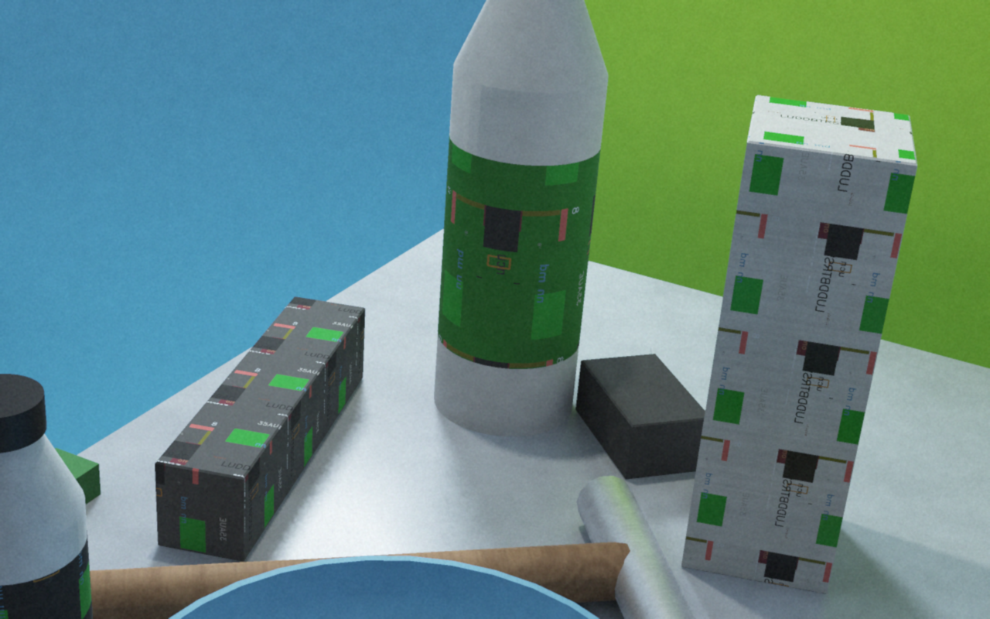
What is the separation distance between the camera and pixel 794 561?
62.7cm

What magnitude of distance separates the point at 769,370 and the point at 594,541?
11.3 centimetres

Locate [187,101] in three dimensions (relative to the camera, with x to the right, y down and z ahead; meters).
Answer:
(-0.687, -0.464, 3.147)

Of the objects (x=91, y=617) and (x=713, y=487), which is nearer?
(x=91, y=617)

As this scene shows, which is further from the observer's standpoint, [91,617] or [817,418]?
[817,418]

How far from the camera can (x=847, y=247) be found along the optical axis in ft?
1.85

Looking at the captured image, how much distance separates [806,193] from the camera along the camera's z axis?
1.828 ft

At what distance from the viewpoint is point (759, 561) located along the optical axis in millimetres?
631

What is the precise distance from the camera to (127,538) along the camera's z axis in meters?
0.63

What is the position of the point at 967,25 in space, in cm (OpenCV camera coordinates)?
(30.9, -18.5, 92.1)

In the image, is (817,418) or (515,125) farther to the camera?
(515,125)

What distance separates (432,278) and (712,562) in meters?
0.33

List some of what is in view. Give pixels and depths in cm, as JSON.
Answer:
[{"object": "box", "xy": [640, 415], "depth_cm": 70.2}]

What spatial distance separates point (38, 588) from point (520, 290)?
0.30 metres

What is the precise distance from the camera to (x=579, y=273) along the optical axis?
2.348 ft

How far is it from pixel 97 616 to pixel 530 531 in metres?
0.20

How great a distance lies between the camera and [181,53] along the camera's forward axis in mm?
3491

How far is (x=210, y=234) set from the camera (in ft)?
8.15
